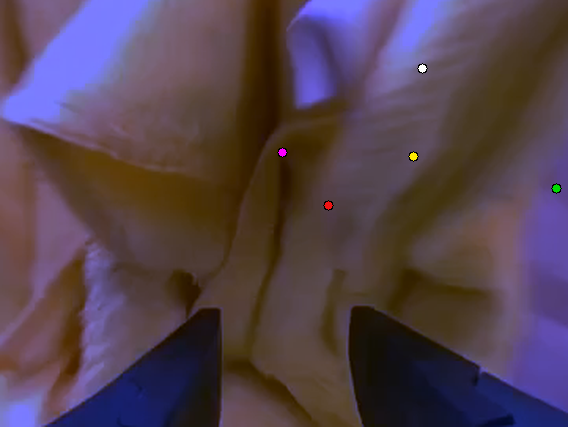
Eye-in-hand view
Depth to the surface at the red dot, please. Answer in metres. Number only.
0.117
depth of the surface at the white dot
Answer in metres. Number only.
0.106
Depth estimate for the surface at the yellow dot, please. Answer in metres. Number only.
0.111
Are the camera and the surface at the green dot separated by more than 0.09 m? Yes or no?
yes
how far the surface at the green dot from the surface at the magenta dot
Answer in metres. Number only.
0.139
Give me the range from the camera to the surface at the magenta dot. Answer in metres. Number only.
0.122
